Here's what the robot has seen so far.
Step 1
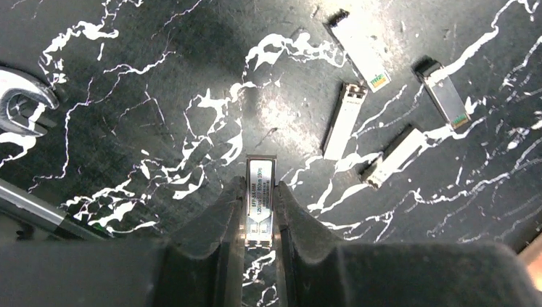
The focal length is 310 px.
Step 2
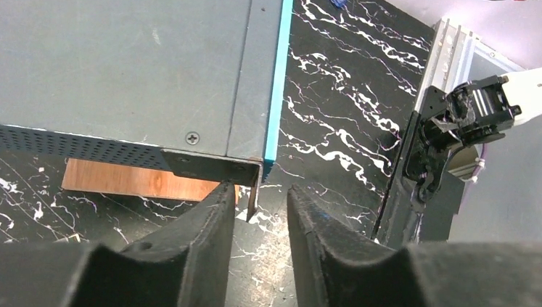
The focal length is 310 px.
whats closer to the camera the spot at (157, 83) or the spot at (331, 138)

the spot at (157, 83)

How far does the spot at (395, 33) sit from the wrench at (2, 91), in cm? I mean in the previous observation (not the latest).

about 25.0 cm

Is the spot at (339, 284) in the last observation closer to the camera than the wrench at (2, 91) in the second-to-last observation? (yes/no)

yes

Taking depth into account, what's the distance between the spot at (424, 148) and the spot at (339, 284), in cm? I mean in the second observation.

about 55.2 cm

